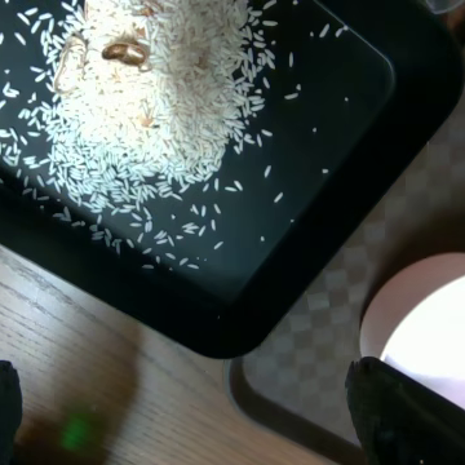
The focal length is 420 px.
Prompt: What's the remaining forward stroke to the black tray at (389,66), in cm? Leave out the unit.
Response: 15.6

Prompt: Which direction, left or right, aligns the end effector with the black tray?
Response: right

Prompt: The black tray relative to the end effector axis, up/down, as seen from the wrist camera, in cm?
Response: 5.5 up

